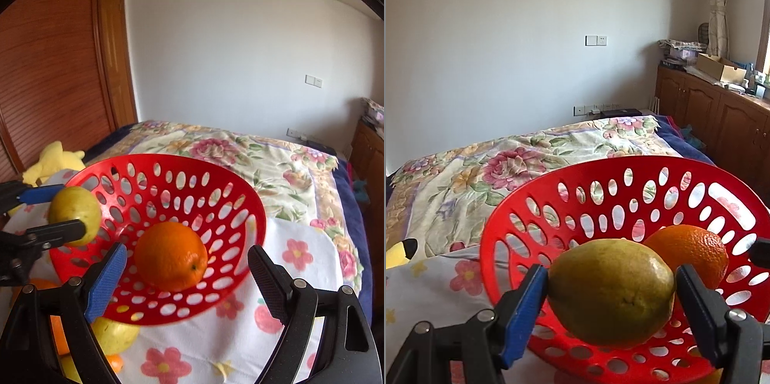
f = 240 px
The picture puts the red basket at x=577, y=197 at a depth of 26.3 cm.
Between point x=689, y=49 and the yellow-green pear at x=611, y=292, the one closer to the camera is the yellow-green pear at x=611, y=292.
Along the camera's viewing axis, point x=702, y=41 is 160.0 cm out.
